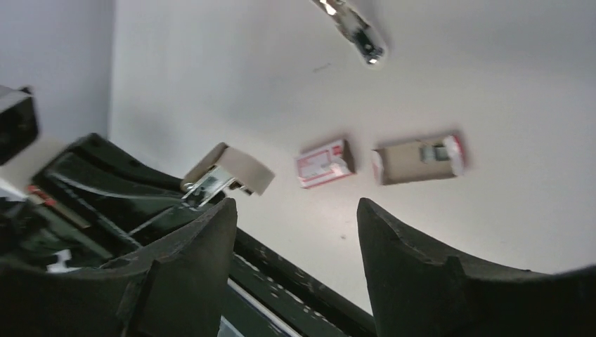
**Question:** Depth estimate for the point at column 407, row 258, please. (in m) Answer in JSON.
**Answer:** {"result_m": 0.081}

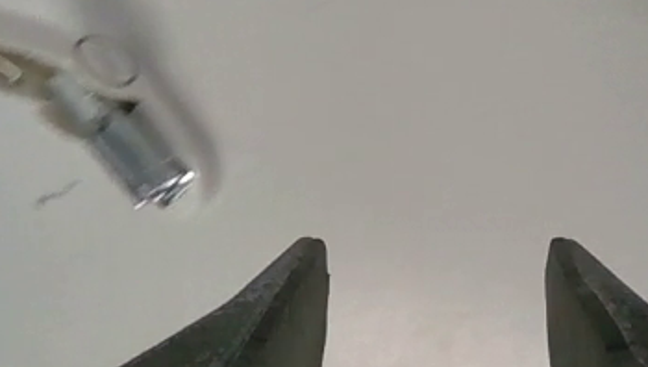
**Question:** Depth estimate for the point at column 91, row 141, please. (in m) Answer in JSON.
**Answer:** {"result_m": 0.270}

